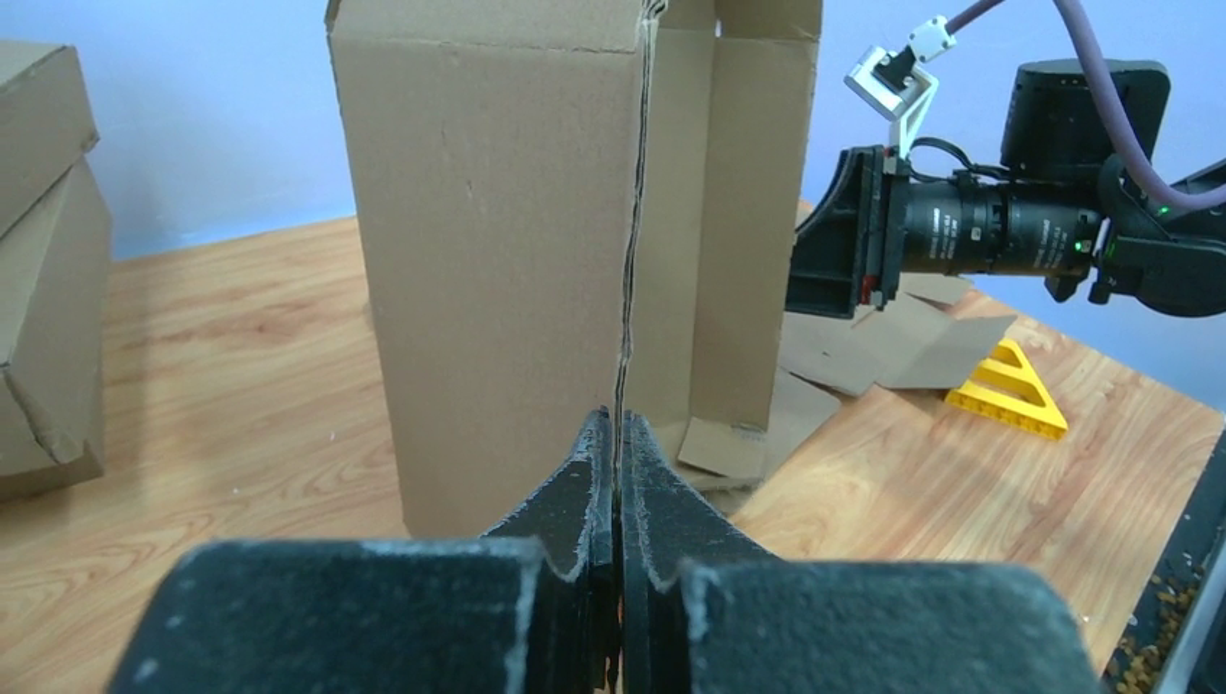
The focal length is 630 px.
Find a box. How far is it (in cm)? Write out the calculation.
Location: (57, 242)
Edge pixels: (55, 184), (55, 487)
Apparent size = 487 - 184 = 303 px
Actual size ≈ 18.4 cm
Depth = focal length * actual size / apparent size = 630 * 18.4 / 303 = 38.3 cm
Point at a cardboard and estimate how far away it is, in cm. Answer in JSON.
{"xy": [48, 133], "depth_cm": 37.5}
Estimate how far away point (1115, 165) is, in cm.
32.1
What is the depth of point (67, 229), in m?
0.366
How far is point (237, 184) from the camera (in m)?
0.582
